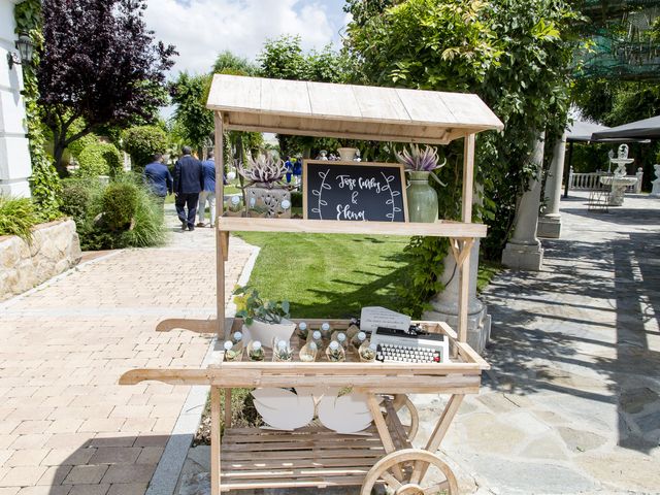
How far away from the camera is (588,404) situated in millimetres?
3609

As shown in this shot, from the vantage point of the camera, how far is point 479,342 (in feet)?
14.1

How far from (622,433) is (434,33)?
9.98 feet

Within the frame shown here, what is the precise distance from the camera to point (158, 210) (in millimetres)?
9266

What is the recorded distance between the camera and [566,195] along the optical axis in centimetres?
2194

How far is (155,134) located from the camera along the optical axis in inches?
766

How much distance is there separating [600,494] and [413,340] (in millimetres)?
1343

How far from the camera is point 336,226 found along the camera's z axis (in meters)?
2.37

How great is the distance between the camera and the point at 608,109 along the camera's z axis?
1188 inches

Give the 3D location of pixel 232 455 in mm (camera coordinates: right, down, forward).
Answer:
(-525, 1120, 2576)

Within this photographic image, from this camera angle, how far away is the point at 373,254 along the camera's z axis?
8.83m

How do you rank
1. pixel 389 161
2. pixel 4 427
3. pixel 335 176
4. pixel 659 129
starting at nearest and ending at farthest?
pixel 335 176 < pixel 4 427 < pixel 389 161 < pixel 659 129

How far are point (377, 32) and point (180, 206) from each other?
7728 mm

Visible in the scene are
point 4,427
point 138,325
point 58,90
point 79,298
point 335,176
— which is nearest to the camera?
point 335,176

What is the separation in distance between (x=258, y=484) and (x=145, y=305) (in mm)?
3851

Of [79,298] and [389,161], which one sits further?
[79,298]

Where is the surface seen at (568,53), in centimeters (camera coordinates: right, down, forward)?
(195, -158, 389)

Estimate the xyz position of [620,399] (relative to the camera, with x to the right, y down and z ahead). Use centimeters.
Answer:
(224, 117, 369)

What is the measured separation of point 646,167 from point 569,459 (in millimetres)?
27843

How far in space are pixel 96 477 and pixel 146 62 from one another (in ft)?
35.7

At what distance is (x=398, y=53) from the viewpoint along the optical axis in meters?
3.64
